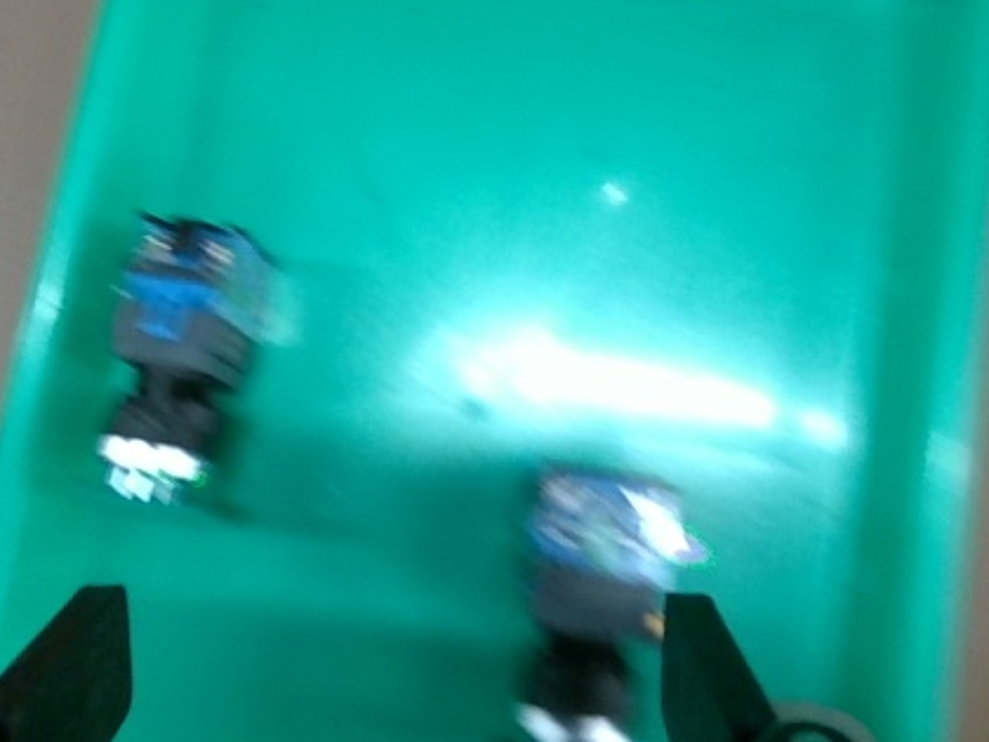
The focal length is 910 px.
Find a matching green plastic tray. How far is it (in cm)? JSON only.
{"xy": [603, 133], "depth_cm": 26.9}
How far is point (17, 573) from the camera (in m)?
0.248
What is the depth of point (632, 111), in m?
0.269
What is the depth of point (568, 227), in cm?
26.6
